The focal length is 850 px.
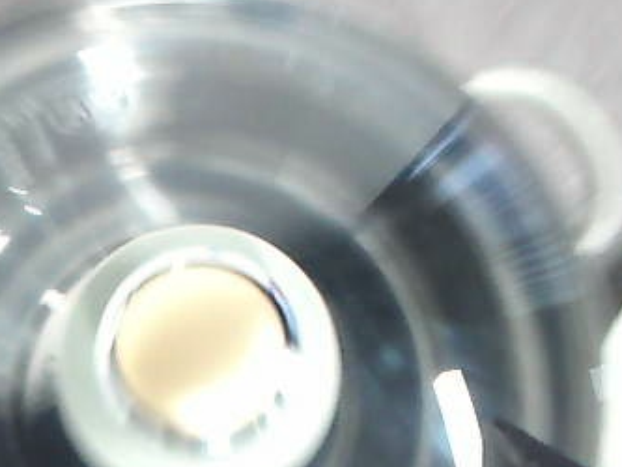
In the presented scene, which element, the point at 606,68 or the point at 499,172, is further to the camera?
the point at 606,68

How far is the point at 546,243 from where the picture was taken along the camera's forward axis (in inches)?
10.75

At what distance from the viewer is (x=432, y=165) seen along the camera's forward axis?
0.940ft

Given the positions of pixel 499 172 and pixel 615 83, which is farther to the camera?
pixel 615 83

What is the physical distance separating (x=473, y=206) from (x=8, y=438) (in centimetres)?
19.6

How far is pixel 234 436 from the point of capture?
0.20 metres

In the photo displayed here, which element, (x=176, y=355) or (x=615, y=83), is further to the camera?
(x=615, y=83)

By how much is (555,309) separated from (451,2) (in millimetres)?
223

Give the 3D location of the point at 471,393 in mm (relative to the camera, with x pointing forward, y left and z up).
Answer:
(304, -56, -56)

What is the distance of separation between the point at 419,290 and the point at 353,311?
3.5 cm

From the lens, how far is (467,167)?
28.1 cm

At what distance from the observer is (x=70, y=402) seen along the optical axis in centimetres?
20.8

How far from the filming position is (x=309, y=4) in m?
0.27

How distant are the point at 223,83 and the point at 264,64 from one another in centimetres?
1.6

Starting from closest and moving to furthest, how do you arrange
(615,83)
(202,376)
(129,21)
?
(202,376)
(129,21)
(615,83)

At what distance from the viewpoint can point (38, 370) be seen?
0.33 m

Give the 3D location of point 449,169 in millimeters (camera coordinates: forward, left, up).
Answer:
(285, -45, 21)

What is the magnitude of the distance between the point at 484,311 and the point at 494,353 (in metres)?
0.01

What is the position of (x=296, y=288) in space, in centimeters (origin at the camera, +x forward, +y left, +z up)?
(21.8, 0.4, -1.4)

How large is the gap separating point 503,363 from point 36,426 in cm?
18.0

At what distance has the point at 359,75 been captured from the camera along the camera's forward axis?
10.92 inches

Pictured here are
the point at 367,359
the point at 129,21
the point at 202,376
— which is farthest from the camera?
the point at 367,359

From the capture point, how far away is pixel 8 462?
0.32m
